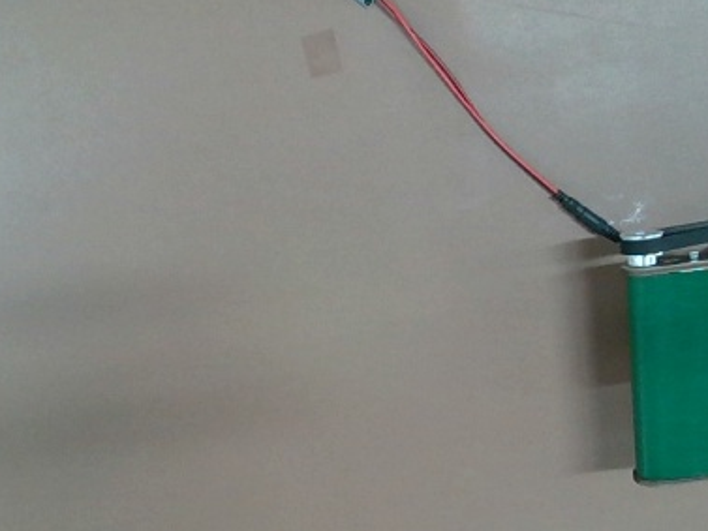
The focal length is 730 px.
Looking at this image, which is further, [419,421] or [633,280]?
[419,421]

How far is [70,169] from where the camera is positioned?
1.767ft

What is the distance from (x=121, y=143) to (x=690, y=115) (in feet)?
1.36

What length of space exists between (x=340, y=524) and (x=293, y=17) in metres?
0.40

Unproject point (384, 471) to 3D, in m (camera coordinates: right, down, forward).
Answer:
(0.024, 0.167, 0.583)

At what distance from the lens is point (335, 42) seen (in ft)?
1.73

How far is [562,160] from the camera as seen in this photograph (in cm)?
54.6

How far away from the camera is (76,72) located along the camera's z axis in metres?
0.53

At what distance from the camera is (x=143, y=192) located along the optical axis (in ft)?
1.78

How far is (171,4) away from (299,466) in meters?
0.36

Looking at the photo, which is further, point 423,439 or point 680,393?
point 423,439

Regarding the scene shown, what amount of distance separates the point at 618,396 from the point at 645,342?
92 mm

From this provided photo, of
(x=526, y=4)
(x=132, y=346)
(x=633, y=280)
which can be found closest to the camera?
(x=633, y=280)

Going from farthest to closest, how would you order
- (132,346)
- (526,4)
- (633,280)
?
1. (132,346)
2. (526,4)
3. (633,280)

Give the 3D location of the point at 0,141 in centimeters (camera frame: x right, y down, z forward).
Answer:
(-26.3, -9.2, 53.4)

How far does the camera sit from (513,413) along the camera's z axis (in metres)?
0.58

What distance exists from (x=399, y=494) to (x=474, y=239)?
0.706 feet

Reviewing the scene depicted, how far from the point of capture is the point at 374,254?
554 mm

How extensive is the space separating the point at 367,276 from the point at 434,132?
11.8cm

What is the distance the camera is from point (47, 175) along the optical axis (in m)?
0.54

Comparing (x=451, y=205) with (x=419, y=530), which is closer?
(x=451, y=205)

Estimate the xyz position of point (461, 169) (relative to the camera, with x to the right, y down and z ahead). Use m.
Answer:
(0.078, -0.070, 0.545)

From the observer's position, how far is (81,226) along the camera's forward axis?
21.48 inches
